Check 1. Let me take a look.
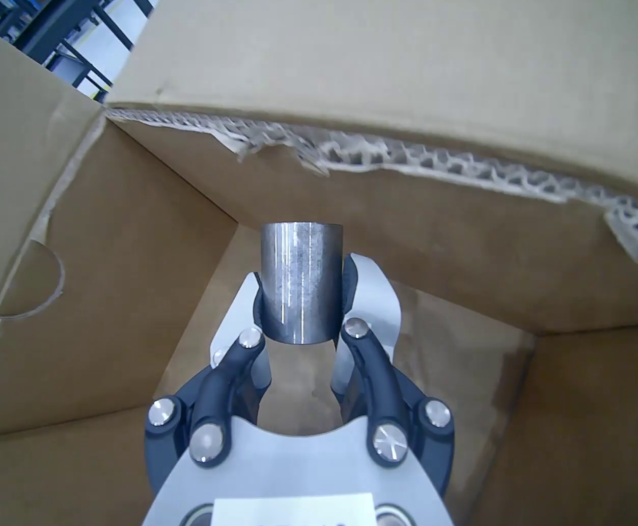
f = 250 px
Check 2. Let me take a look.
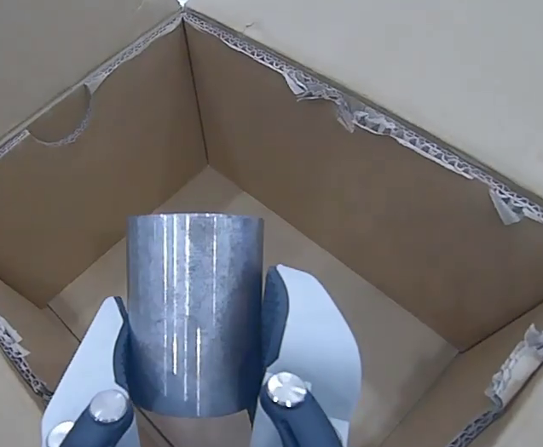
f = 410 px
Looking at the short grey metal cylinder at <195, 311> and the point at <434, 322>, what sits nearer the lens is the short grey metal cylinder at <195, 311>.
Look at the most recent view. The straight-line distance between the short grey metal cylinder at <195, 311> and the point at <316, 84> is 21.4 centimetres.
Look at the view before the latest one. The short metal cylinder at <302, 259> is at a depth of 10.1 centimetres.
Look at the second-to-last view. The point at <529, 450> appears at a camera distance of 14.0 centimetres.
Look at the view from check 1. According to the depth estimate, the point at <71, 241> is 15.7 centimetres from the camera.
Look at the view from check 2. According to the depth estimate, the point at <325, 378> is 9.1 centimetres from the camera.
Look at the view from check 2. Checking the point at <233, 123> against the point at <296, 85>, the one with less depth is the point at <296, 85>.
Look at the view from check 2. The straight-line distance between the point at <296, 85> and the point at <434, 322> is 20.2 centimetres.
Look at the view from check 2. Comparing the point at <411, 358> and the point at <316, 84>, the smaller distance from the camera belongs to the point at <316, 84>.
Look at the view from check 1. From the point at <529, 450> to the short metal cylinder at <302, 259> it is 18.0 centimetres.
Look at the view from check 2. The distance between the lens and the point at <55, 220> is 31.6 centimetres.
